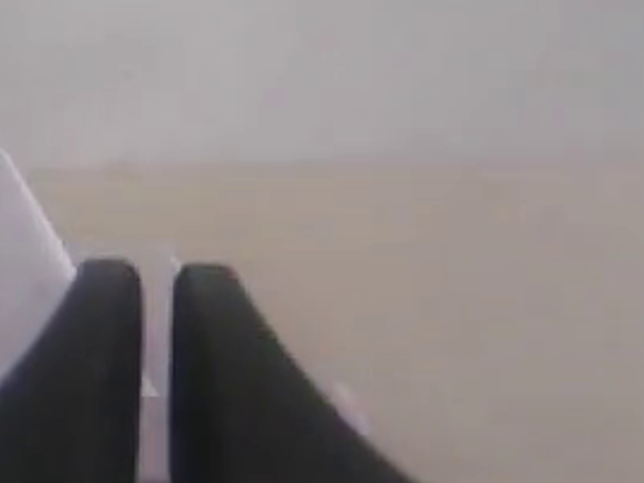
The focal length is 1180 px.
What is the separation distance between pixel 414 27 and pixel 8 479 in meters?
0.658

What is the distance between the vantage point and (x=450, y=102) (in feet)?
2.551

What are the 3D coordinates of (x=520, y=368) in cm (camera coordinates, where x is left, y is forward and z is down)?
(-9.8, 62.8, 6.2)

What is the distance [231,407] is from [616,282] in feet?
2.149

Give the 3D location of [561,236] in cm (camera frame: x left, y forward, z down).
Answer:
(-14.3, 74.8, -0.5)

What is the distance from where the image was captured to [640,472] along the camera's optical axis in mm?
593

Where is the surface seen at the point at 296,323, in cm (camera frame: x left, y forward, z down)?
(1.3, 60.2, 4.0)

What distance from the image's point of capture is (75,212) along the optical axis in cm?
62.1

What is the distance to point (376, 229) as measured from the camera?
0.694 metres

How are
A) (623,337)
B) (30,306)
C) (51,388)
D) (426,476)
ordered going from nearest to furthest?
(51,388) → (30,306) → (426,476) → (623,337)

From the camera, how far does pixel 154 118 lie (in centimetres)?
66.5

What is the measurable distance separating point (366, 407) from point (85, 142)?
8.49 inches

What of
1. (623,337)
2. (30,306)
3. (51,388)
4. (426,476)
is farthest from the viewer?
(623,337)

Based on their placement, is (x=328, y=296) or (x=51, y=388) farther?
(x=328, y=296)

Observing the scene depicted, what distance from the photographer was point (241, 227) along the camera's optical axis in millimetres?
656

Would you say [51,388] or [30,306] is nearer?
[51,388]

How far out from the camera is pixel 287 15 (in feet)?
2.165

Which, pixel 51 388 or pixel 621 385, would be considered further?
pixel 621 385

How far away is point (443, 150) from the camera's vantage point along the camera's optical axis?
808 mm

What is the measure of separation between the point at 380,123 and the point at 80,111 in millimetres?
211

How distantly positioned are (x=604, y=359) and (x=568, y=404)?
5.1cm

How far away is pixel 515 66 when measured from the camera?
2.568 ft

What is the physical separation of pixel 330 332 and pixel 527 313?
0.412ft
